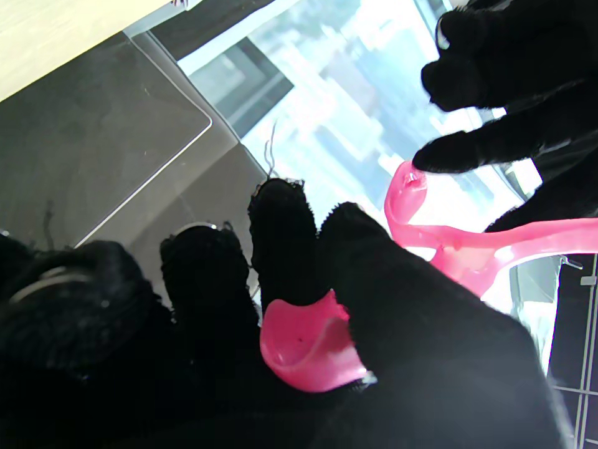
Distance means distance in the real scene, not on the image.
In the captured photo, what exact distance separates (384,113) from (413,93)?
0.155 m

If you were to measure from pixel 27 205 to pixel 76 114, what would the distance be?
13.0 cm

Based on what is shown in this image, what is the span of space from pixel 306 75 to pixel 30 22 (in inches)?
19.21

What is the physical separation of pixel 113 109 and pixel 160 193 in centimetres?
12.8

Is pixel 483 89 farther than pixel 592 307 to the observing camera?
No

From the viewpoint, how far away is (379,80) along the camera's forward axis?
2.632 feet

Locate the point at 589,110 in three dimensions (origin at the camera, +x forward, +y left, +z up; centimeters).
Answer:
(15.2, -11.9, 4.7)

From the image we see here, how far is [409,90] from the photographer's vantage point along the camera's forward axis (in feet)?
2.820

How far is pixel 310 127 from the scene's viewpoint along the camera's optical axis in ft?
2.039

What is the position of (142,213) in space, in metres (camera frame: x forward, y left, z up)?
(0.424, 0.204, 0.014)

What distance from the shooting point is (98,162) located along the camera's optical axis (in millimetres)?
408

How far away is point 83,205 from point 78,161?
0.186ft

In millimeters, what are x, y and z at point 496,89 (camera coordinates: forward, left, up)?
(147, -79, 55)

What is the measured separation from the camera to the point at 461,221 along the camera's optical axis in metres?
0.834

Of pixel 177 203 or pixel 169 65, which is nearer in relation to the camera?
pixel 177 203

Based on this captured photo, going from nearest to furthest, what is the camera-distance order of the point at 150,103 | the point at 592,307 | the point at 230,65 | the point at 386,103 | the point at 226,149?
the point at 150,103 → the point at 226,149 → the point at 230,65 → the point at 386,103 → the point at 592,307

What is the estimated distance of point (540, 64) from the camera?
148 millimetres

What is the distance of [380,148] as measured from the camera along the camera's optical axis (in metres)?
0.716

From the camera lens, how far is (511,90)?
0.486 ft

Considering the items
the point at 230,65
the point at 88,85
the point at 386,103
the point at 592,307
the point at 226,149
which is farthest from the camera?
the point at 592,307

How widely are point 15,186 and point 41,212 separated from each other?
3.9cm

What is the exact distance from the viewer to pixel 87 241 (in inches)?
15.07

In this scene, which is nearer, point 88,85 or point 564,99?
point 564,99
